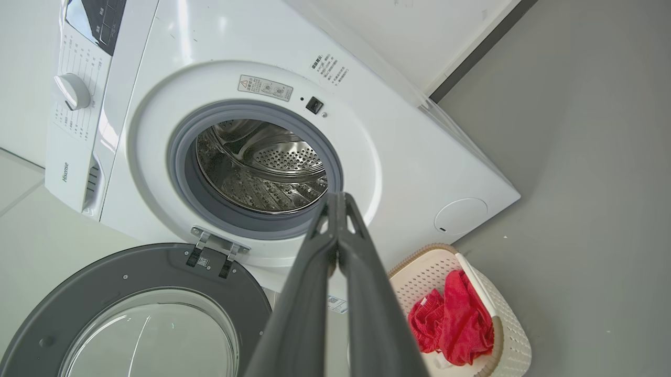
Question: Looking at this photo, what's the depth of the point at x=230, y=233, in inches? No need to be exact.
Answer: 24 inches

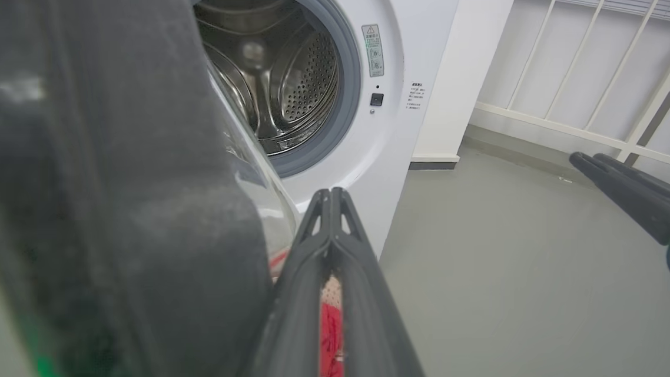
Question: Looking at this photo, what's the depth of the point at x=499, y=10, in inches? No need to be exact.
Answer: 41 inches

